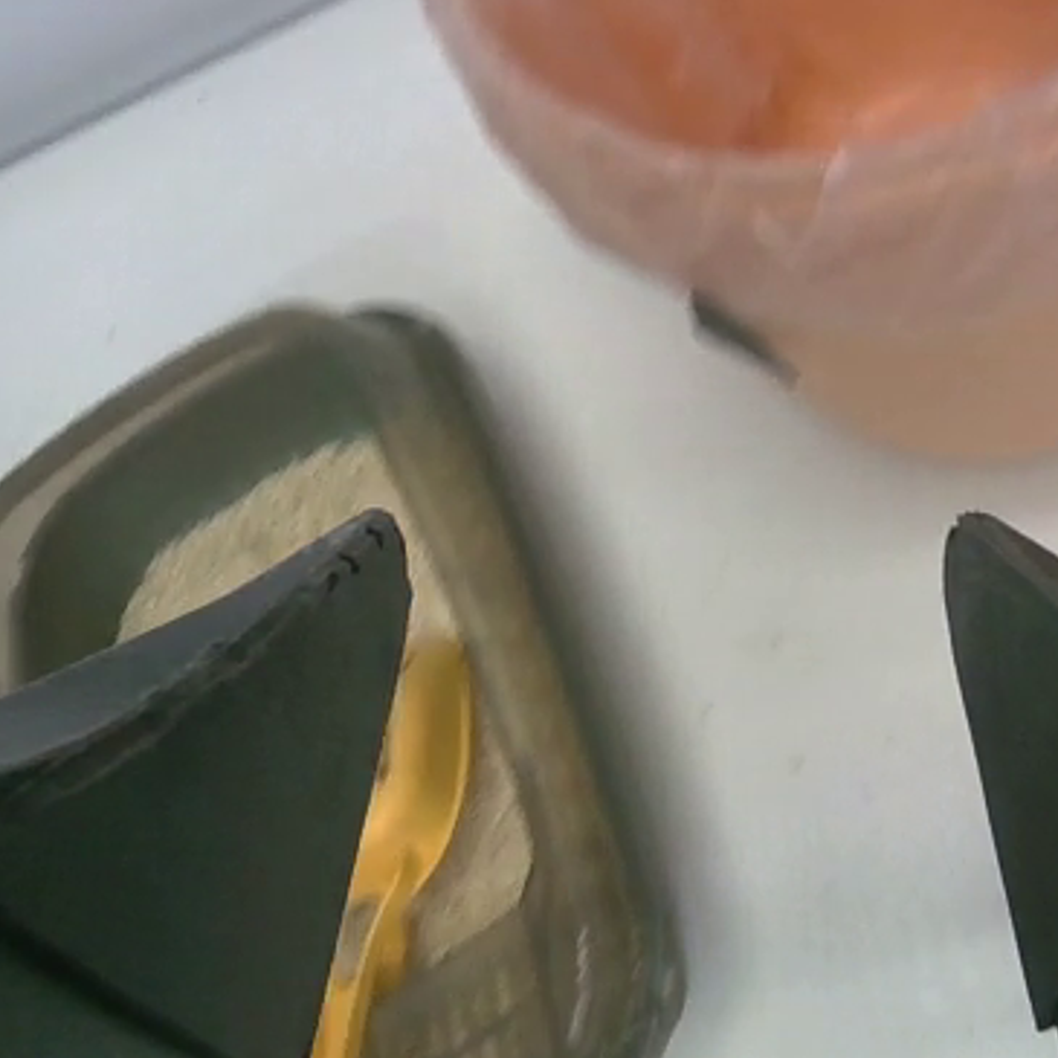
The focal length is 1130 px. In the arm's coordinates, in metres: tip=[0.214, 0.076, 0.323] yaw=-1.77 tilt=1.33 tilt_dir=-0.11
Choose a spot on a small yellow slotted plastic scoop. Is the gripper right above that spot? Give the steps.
Small yellow slotted plastic scoop: at (424, 775)
Spot straight below the gripper: (968, 786)
Offset right in the image ~ -0.190 m
Offset up in the image ~ 0.005 m
Image right, in the arm's axes = (cos(yaw), sin(yaw)) = (cos(-1.77), sin(-1.77)) = (-0.198, -0.980)
Image up, in the arm's axes = (-sin(yaw), cos(yaw)) = (0.980, -0.198)
Move = offset right * image right + offset up * image up = -0.190 * (-0.198, -0.980) + 0.005 * (0.980, -0.198) = (0.043, 0.185) m
New position = tip + move = (0.214, 0.076) + (0.043, 0.185) = (0.257, 0.261) m
Distance to move = sqrt(0.043**2 + 0.185**2) = 0.190 m
Lined up (within 0.02 m)? 0.190 >= 0.02, so no
